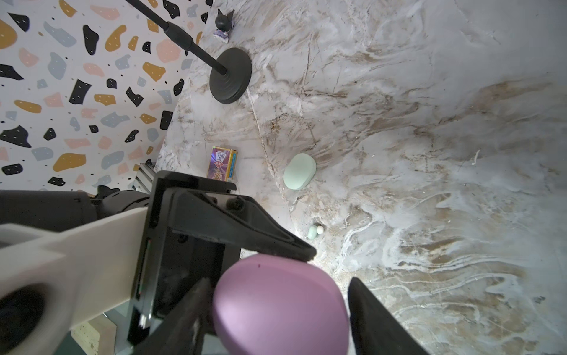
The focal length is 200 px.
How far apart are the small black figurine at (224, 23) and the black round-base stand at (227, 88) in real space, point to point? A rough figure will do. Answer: approx 144 millimeters
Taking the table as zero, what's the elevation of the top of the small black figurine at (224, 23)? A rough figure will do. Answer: It reaches 32 millimeters.
